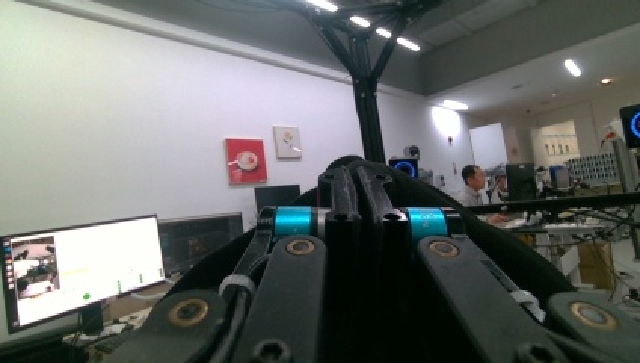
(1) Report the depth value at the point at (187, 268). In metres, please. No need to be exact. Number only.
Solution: 1.9
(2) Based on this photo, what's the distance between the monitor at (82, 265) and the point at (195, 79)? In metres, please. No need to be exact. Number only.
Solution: 2.4
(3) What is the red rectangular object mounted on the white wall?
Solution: A picture
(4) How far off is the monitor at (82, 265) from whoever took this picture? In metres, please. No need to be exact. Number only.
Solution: 1.4
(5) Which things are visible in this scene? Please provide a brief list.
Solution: Monitors, wall pictures, a seated person, ceiling lights, gripper, black frame
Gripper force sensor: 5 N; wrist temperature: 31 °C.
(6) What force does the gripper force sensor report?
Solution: The gripper force sensor reports 5 N.
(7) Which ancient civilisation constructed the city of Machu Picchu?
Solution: Machu Picchu was constructed by the Inca civilisation.
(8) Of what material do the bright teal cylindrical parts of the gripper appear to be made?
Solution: They appear to be made of metal with a coloured finish.
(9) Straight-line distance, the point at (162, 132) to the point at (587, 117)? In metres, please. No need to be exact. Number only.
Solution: 7.1
